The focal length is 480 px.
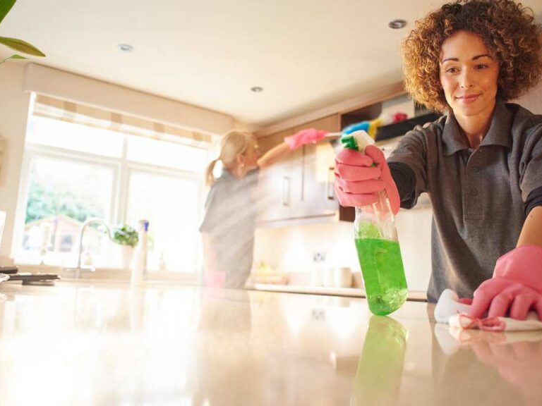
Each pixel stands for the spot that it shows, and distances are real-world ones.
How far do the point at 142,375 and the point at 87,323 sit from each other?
0.23 m

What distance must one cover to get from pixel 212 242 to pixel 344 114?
1.54m

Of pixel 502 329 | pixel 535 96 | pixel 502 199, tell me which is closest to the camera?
pixel 502 329

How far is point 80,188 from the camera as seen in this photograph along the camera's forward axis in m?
4.18

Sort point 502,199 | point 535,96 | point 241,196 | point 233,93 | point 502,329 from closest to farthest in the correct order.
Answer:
point 502,329
point 502,199
point 535,96
point 241,196
point 233,93

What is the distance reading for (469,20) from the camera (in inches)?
42.4

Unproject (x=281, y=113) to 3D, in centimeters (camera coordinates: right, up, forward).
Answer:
(10, 84, 453)

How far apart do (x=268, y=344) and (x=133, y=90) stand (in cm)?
417

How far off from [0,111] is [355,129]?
3705 millimetres

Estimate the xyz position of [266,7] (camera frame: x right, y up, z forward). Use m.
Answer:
(-0.03, 1.14, 2.80)

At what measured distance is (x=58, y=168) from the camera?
161 inches

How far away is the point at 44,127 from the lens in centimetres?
402

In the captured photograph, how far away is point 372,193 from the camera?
79 cm

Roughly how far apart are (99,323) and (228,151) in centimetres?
261

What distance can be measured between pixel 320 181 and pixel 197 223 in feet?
4.89

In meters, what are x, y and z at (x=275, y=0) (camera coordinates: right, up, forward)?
(0.03, 1.15, 2.72)

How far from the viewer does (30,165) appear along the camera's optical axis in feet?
12.9

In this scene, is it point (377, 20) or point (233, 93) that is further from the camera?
point (233, 93)

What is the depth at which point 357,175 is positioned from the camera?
77cm

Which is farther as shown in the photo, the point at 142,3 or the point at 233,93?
the point at 233,93

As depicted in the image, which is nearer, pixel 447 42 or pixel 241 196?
pixel 447 42

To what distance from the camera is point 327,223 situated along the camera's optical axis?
4.21m

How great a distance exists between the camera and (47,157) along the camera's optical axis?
4.03 meters
